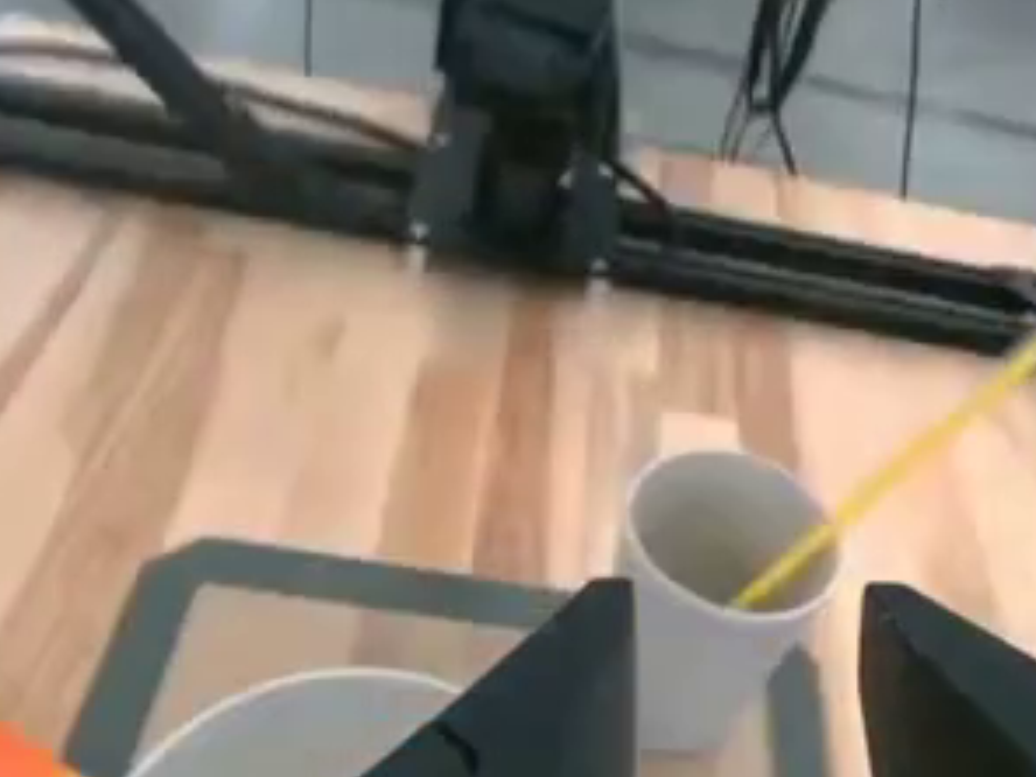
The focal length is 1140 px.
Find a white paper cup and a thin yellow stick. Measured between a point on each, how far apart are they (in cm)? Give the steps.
White paper cup: at (722, 509), depth ~ 44.6 cm
Thin yellow stick: at (768, 582), depth ~ 43.4 cm
Difference across the image ~ 3.2 cm
Depth difference = 44.6 - 43.4 = 1.2 cm
Distance = sqrt(difference across the image**2 + depth difference**2) = sqrt(3.2**2 + 1.2**2) = 3.4 cm
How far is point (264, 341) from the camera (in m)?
0.593
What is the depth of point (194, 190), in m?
0.659
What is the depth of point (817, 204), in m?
0.807
